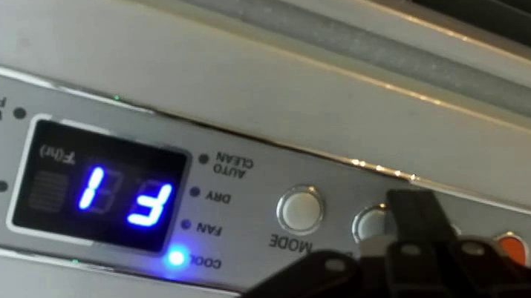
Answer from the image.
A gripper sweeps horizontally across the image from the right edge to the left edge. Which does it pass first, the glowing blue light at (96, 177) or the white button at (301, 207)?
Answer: the white button
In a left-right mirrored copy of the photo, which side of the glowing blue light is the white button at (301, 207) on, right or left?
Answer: left
